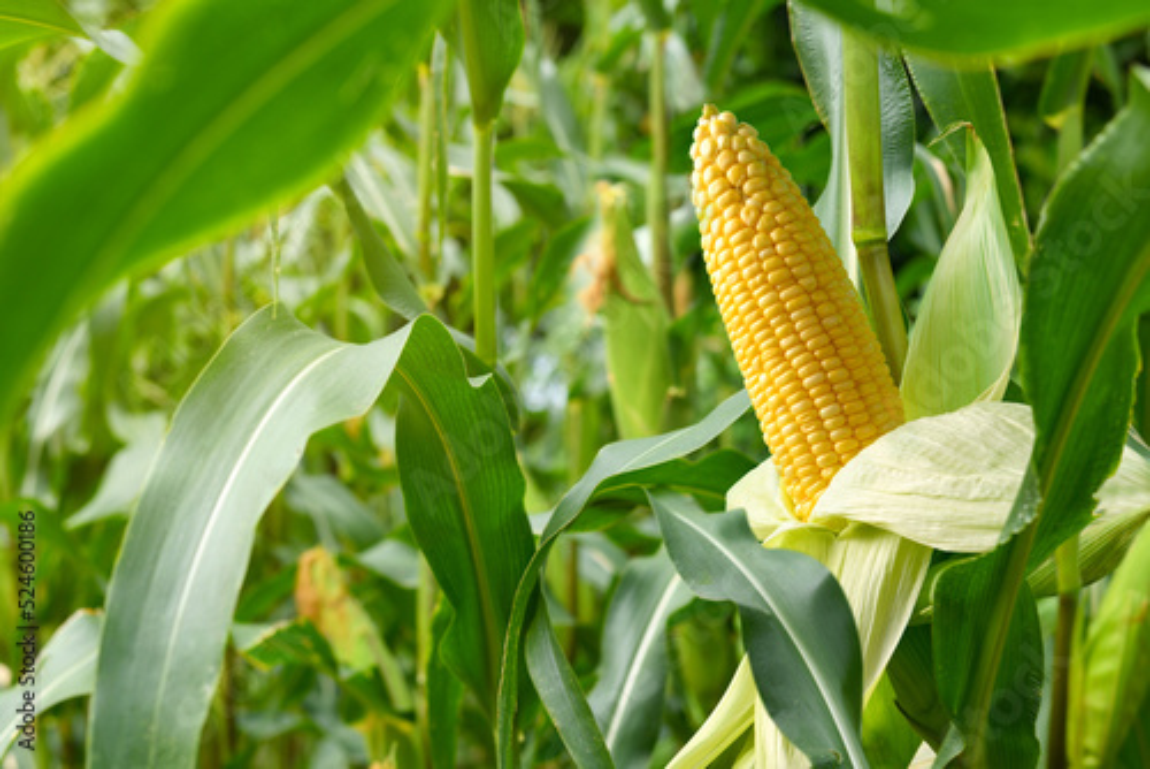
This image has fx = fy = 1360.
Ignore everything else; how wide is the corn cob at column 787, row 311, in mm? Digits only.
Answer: 57
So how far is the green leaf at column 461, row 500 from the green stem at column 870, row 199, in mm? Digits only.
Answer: 237
